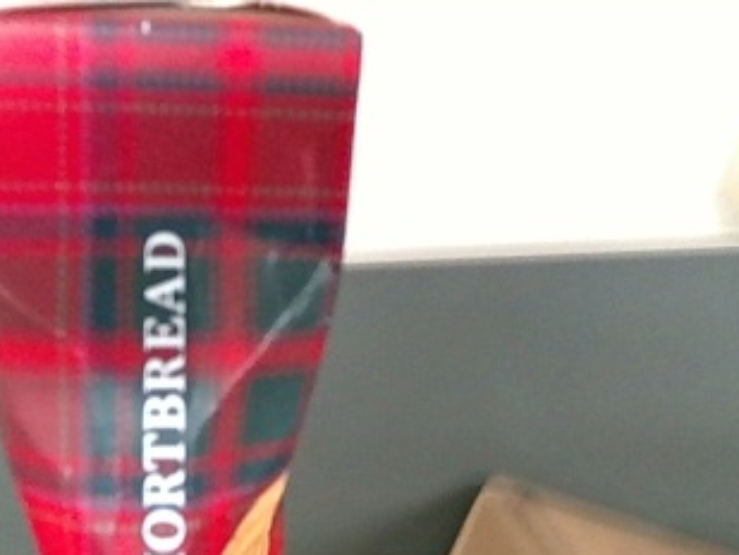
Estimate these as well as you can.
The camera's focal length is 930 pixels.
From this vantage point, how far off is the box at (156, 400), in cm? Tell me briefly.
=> I'd say 9.5cm.
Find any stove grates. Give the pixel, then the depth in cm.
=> I don't see the stove grates anywhere in the frame.
